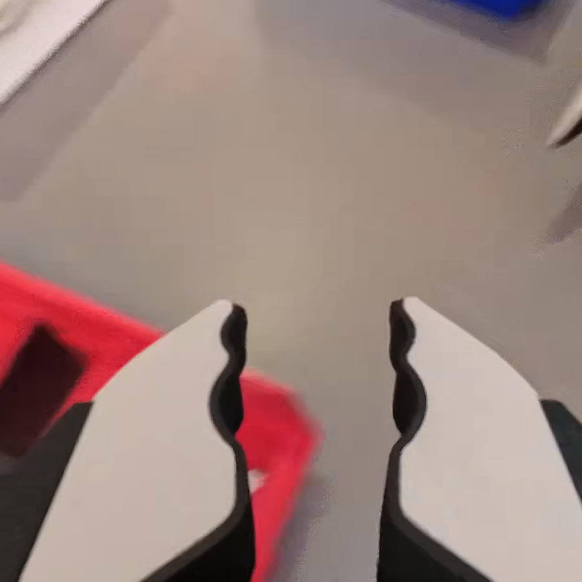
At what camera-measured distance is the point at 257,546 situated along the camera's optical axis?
0.236 metres

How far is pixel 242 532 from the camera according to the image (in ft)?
0.225

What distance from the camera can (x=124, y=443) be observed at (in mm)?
83

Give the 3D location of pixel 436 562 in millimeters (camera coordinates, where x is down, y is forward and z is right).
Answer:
(35, 62, 19)

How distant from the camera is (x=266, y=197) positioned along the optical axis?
1.258 ft

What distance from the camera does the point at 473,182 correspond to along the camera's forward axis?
0.380 meters

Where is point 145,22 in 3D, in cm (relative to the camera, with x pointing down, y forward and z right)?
(-21.7, 46.4, -11.7)

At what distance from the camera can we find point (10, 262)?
14.63 inches

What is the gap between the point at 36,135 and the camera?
418mm

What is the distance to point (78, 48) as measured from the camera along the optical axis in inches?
17.87

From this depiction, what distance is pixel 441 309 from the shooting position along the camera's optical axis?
338mm
